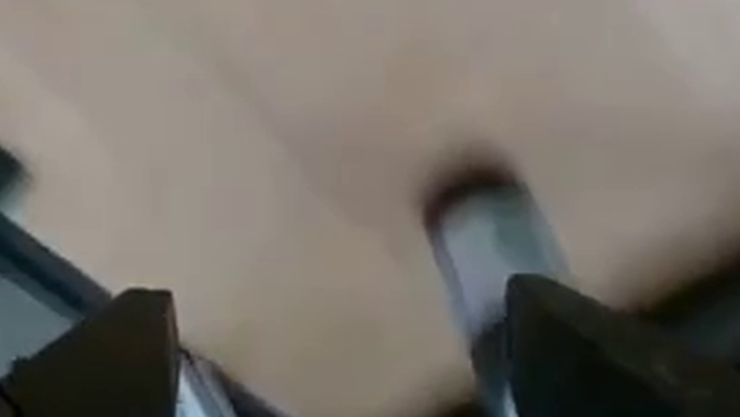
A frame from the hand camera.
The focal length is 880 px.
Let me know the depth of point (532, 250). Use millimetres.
About 258mm
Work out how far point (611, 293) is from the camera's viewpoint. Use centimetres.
About 32.4cm
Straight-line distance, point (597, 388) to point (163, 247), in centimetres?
About 20.7cm
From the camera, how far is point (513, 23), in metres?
About 0.246m
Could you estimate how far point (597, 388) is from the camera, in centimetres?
About 8.8cm
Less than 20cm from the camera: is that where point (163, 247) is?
No
